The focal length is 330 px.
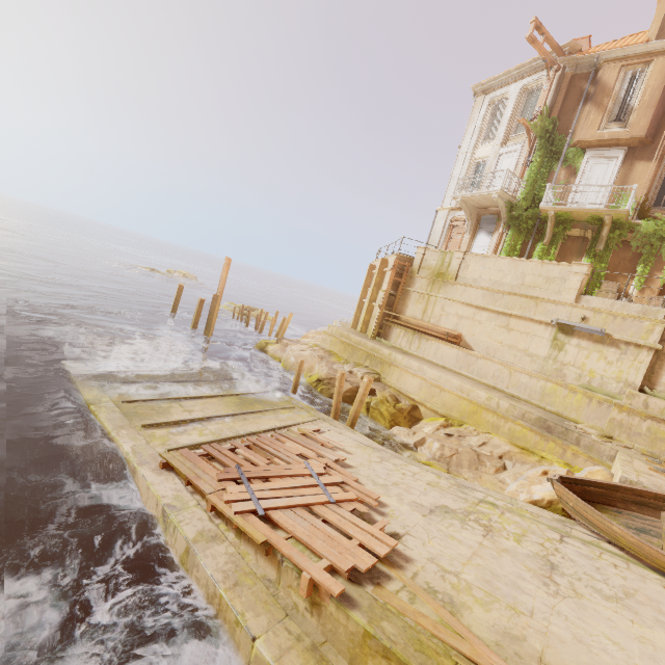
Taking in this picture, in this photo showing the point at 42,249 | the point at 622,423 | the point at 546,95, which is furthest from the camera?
the point at 42,249

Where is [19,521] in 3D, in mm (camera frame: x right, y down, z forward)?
(-5940, 3576, 6305)

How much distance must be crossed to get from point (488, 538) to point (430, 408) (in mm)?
7852

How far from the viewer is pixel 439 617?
15.0ft

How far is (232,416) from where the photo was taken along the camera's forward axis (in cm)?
1109

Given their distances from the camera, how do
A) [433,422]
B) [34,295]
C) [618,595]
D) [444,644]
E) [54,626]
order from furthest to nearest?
[34,295] > [433,422] > [618,595] > [54,626] > [444,644]

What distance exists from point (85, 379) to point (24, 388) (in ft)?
6.74

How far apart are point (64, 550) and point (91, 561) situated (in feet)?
1.91

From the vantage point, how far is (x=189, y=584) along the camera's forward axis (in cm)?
539

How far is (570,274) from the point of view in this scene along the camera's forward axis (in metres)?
12.8

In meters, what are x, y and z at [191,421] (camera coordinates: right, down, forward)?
(-4.24, 2.68, 10.02)

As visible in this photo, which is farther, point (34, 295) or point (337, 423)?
point (34, 295)

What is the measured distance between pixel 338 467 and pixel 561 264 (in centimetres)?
1182

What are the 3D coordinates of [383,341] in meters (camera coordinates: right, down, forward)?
(2.91, 0.50, 18.78)

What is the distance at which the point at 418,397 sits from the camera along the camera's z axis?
1466 cm

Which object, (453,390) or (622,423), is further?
(453,390)

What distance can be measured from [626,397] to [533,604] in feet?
28.8

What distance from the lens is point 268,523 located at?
5.94m

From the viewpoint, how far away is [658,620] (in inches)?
198

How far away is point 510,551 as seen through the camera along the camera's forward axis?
6.22 m

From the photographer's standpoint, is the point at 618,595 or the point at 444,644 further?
the point at 618,595

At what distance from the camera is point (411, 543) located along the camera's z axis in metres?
6.09

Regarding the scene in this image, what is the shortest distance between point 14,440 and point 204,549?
22.1ft
